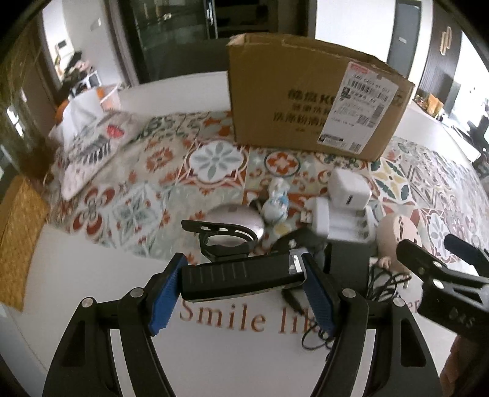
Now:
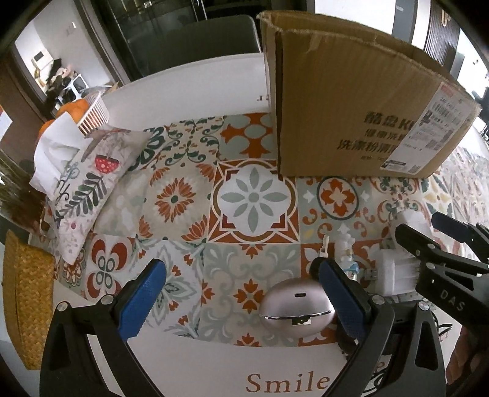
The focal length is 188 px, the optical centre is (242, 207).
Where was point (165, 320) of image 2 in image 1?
[128, 241]
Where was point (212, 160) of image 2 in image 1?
[192, 137]
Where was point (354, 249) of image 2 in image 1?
[291, 198]
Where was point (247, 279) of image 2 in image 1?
[198, 210]
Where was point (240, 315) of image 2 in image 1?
[187, 237]
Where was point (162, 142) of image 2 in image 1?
[159, 125]
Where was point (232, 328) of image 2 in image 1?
[178, 248]
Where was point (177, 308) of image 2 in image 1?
[139, 231]
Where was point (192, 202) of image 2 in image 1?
[171, 161]
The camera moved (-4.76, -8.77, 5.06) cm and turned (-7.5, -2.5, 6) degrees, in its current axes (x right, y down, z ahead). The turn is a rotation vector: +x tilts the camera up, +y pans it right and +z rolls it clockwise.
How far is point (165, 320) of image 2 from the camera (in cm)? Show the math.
Same point in image 1: (128, 241)
Lens distortion: too large to triangulate
Estimated depth ≈ 15.7 cm
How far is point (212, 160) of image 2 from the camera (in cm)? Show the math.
Same point in image 1: (192, 137)
Lens distortion: too large to triangulate
Estimated depth ≈ 22.9 cm
